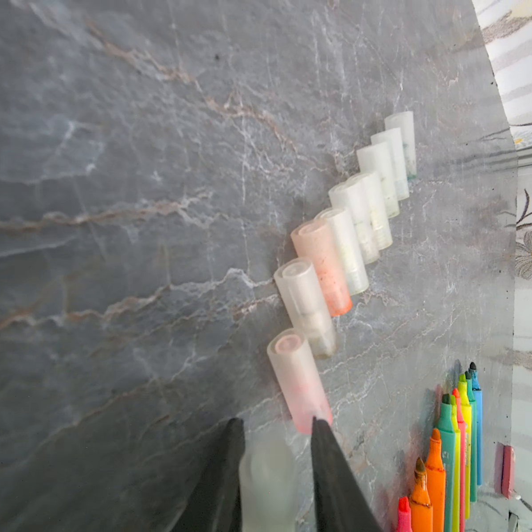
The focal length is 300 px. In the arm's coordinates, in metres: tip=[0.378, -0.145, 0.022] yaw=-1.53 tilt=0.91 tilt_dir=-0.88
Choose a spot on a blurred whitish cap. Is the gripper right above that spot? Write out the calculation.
Blurred whitish cap: pixel (268, 479)
Where the gripper would land: (248, 420)
Offset right in the picture: about 0.006 m
Offset up in the picture: about -0.020 m
Picture right, in the arm's axes = (cos(yaw), sin(yaw)) = (cos(-1.53), sin(-1.53)) = (0.041, -0.999)
Picture up, in the arm's axes = (-sin(yaw), cos(yaw)) = (0.999, 0.041)
Move = offset right * picture right + offset up * picture up = 0.006 * (0.041, -0.999) + (-0.020) * (0.999, 0.041) = (-0.020, -0.007) m
Target = tip + move = (0.378, -0.145) + (-0.020, -0.007) = (0.358, -0.152) m
Length of the move = sqrt((-0.020)^2 + (-0.007)^2) = 0.021 m
Lined up (within 0.02 m)? 0.021 >= 0.02, so no
